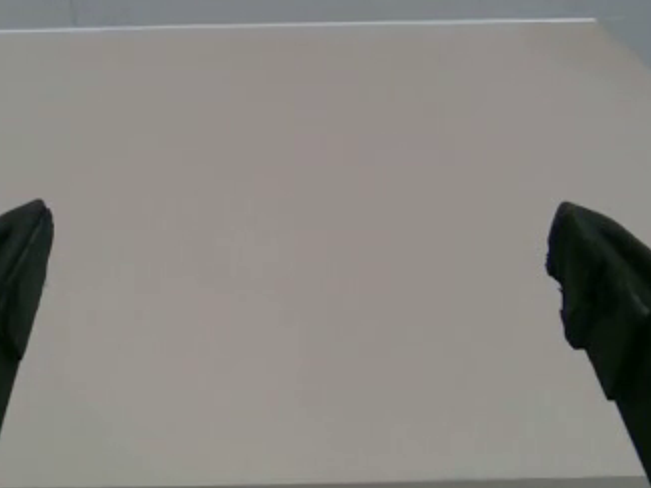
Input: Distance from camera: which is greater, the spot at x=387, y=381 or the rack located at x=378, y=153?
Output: I can't see the rack here.
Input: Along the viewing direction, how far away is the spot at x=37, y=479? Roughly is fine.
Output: 305 millimeters
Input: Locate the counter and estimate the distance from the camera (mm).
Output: x=285, y=139, 538 millimeters
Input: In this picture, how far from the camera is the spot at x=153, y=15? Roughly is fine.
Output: 742 millimeters
